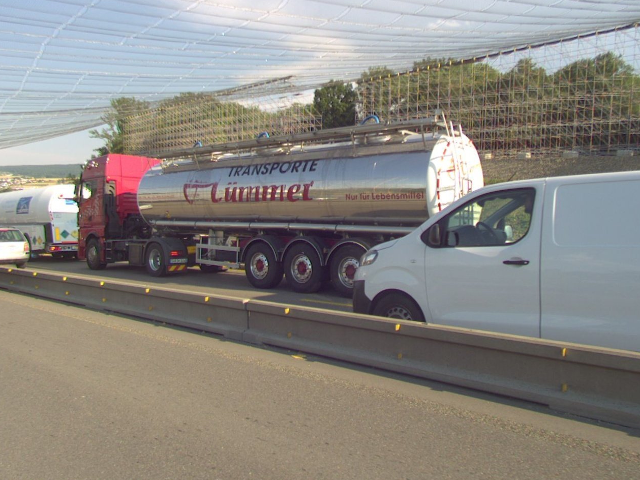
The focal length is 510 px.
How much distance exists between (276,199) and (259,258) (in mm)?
1356

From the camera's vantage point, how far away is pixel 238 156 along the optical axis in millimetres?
13149

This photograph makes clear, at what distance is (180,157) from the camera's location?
1463 cm

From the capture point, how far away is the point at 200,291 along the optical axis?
37.0 feet

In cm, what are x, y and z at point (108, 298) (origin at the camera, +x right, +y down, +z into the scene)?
(-365, 98, 873)

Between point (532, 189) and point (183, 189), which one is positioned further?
point (183, 189)

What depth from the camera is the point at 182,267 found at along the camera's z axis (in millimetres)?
14421

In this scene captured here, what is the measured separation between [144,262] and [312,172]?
6921 millimetres

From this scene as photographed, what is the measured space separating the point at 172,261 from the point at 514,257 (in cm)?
1107

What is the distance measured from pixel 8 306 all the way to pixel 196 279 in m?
5.27

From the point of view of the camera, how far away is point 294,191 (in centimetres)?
1108

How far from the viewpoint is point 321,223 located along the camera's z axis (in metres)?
11.1

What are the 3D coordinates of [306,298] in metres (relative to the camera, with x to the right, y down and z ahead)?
(-0.28, 1.12, 10.13)

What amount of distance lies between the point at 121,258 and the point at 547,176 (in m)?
14.4

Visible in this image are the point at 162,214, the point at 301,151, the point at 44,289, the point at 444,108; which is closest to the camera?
the point at 444,108

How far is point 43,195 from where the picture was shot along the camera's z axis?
67.8 feet

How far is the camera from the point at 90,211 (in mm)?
16979

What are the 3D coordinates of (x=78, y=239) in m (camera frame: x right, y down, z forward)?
(-8.51, -0.01, 17.77)

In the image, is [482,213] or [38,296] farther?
[38,296]

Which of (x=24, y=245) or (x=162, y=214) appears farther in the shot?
(x=24, y=245)

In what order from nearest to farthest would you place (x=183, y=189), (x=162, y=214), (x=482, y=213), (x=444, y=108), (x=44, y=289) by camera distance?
(x=482, y=213) → (x=444, y=108) → (x=44, y=289) → (x=183, y=189) → (x=162, y=214)

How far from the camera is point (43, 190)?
70.7ft

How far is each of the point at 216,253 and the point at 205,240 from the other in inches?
91.5
